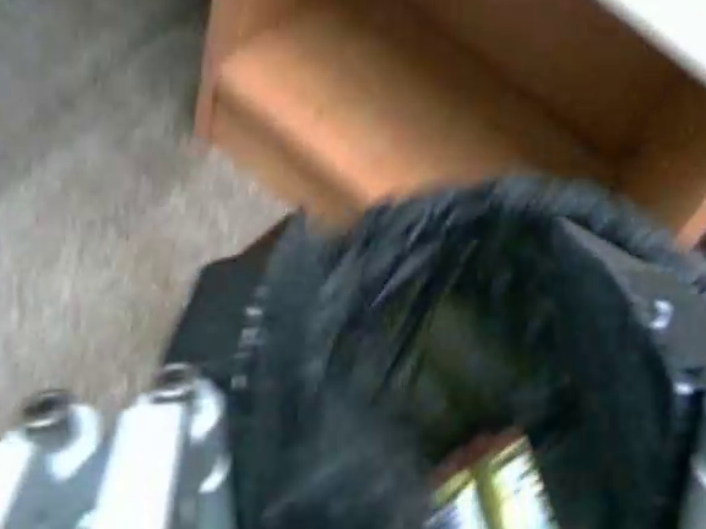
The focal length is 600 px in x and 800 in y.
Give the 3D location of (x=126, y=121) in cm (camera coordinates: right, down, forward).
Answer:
(-21.5, -10.2, 58.0)

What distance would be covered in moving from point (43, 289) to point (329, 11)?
1.208ft

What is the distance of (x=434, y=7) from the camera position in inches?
29.34

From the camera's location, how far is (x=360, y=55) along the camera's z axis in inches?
25.17

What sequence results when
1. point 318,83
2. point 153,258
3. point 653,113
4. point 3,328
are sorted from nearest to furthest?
point 3,328 → point 153,258 → point 318,83 → point 653,113

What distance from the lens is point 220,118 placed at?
0.581m

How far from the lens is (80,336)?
1.493 feet

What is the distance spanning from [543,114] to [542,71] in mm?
39

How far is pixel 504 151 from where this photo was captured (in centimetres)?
63.6

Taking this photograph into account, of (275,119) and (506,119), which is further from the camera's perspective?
(506,119)

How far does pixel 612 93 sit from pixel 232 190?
442 mm

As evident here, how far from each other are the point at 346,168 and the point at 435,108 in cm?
14.7

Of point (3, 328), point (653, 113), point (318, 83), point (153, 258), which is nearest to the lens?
point (3, 328)

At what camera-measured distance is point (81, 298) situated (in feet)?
1.544

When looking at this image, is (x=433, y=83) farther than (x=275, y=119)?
Yes

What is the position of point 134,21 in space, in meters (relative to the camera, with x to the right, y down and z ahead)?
(-0.237, -0.199, 0.660)

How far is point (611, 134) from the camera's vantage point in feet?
2.301

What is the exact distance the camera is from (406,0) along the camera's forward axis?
29.29 inches

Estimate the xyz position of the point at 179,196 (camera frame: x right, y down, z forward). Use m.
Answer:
(-0.157, -0.047, 0.553)

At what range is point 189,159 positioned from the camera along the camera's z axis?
580 mm

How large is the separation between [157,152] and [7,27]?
0.584 ft

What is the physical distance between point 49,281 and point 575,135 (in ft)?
1.878

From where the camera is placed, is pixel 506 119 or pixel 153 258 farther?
pixel 506 119
